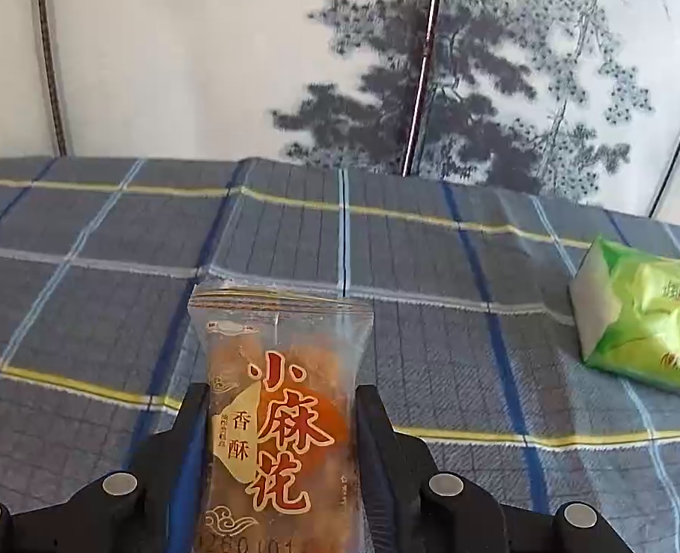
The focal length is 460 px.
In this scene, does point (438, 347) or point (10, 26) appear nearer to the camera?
point (438, 347)

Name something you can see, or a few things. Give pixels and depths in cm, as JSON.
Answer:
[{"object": "green snack bag", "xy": [657, 328], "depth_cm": 25.7}]

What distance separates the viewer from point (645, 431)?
0.805 feet

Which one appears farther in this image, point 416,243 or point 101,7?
point 101,7

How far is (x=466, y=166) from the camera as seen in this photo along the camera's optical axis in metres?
0.609

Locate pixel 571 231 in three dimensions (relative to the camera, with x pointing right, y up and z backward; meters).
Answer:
(0.236, 0.044, -0.426)

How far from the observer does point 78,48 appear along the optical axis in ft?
1.578

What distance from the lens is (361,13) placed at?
0.473 m

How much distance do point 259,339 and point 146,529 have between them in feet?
0.215

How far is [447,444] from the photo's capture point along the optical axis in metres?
0.230

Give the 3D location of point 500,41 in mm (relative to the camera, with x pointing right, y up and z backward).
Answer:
(208, 287, -495)

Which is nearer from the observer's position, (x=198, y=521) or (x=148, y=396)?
(x=198, y=521)

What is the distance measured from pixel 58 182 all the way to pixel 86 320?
20.8 cm

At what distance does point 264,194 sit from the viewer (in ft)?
1.306

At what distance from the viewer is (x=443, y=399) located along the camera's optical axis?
0.257m

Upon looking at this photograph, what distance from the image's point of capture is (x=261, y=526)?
0.090m

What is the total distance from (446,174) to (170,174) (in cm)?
37.1

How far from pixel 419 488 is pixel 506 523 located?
0.018 meters
